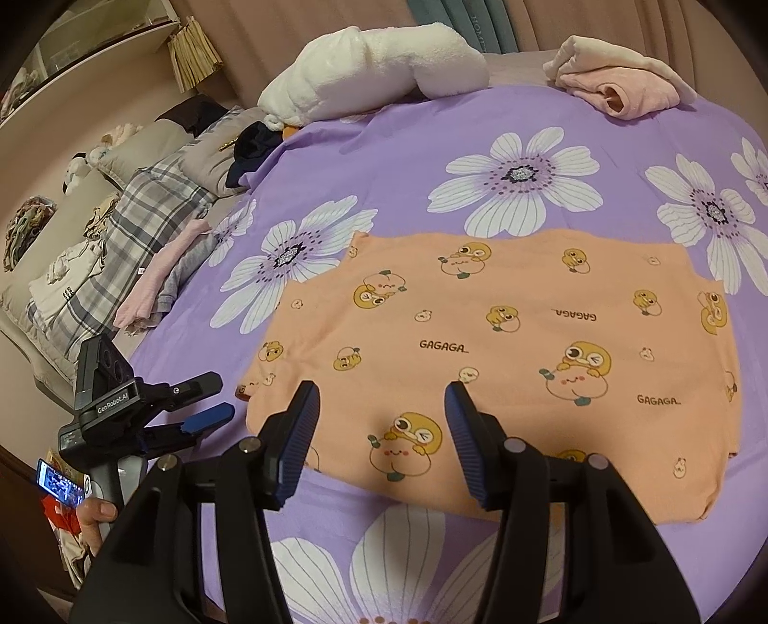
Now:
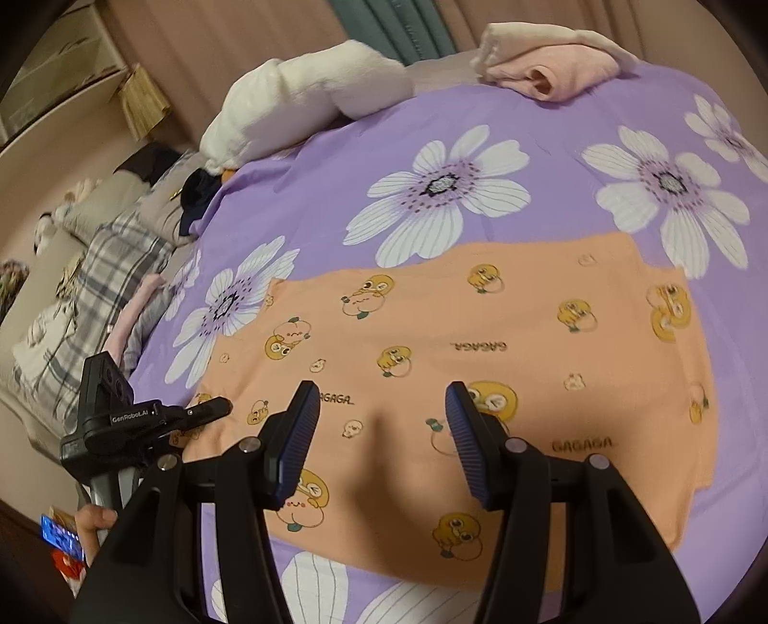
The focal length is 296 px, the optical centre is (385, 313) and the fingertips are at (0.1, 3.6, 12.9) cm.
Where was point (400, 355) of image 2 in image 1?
[508, 313]
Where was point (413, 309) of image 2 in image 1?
[514, 276]
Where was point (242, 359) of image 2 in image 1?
[321, 305]
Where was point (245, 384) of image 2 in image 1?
[328, 330]
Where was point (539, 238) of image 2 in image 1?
[612, 236]
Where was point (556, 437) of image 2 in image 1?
[639, 392]
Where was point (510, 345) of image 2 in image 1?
[598, 317]
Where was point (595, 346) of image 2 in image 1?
[661, 329]
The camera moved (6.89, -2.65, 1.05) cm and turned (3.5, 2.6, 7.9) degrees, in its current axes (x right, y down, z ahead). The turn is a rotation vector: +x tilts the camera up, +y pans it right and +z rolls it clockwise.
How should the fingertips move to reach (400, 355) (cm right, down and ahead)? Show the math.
In image 1: (508, 313)
Lens distortion: too large to triangulate
Depth by eye ≈ 19.1 cm
Right of the camera = (x - centre x) · depth / focal length = (400 - 385) · 19.1 / 296 = 1.0 cm
Down from the camera = (y - centre y) · depth / focal length = (355 - 313) · 19.1 / 296 = 2.7 cm
From the fingertips = (right, down, depth) - fingertips = (1.0, 2.7, 19.1) - (0.1, 3.6, 12.9) = (0.9, -0.9, 6.2) cm
Between the fingers? no
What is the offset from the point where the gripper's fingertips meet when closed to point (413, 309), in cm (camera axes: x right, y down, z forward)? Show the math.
In image 1: (514, 276)
Lens distortion: too large to triangulate
Depth by eye ≈ 21.6 cm
Right of the camera = (x - centre x) · depth / focal length = (413 - 385) · 21.6 / 296 = 2.0 cm
Down from the camera = (y - centre y) · depth / focal length = (309 - 313) · 21.6 / 296 = -0.3 cm
From the fingertips = (right, down, depth) - fingertips = (2.0, -0.3, 21.6) - (0.1, 3.6, 12.9) = (1.9, -3.9, 8.7) cm
Between the fingers? no
